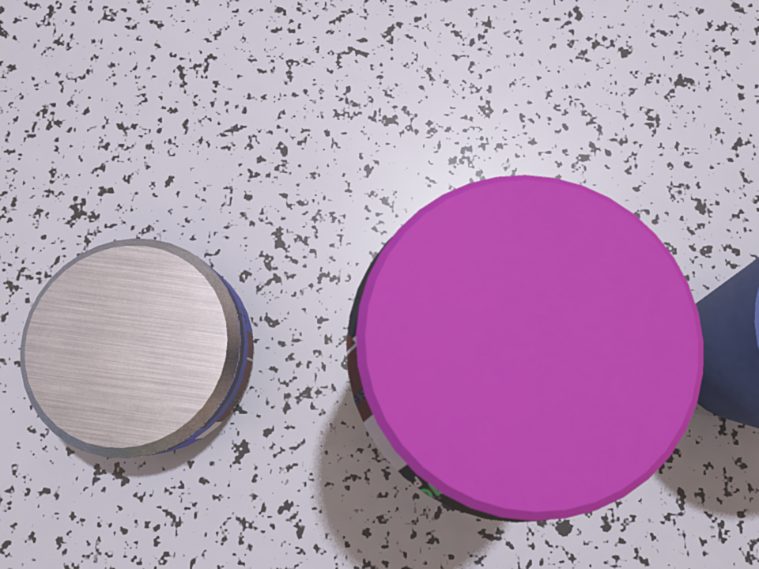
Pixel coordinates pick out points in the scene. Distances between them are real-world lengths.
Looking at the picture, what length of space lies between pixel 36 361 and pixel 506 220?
194 millimetres

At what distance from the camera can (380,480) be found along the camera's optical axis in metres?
0.270

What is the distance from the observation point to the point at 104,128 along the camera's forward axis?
0.301m

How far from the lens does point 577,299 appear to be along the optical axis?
13.7 cm

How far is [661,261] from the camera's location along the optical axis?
0.455 feet

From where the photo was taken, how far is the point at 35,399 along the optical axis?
0.797ft

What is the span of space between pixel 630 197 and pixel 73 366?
0.799 ft

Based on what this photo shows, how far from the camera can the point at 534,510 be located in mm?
129

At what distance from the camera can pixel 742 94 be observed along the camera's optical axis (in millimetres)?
302

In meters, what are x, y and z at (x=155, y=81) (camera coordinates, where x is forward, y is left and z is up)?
(0.306, 0.106, 0.096)

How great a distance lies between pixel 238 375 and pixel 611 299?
16.0 centimetres

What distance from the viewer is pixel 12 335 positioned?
0.928ft

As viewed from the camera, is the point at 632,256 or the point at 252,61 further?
the point at 252,61

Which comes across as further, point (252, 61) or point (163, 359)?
point (252, 61)

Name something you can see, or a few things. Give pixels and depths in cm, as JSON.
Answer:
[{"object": "jar", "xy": [525, 350], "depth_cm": 13.5}]

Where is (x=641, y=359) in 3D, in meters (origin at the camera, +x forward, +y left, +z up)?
(0.135, -0.054, -0.015)

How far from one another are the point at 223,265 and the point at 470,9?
169mm

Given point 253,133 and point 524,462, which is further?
point 253,133
